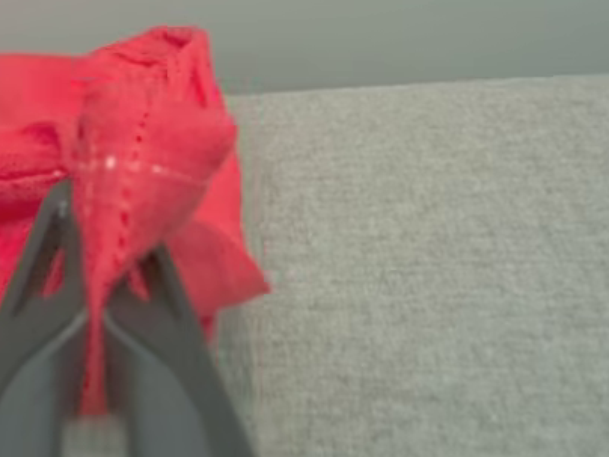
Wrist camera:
In this image, the depth of the surface at (499, 314) is roughly 20cm.
In this image, the depth of the surface at (330, 171) is roughly 23cm.
In this image, the depth of the surface at (520, 204) is roughly 23cm.
In this image, the depth of the surface at (480, 349) is roughly 19cm.
In this image, the depth of the surface at (404, 20) is roughly 43cm.
In this image, the depth of the surface at (514, 8) is roughly 43cm.
The distance from the camera to the surface at (383, 427) is 18cm.
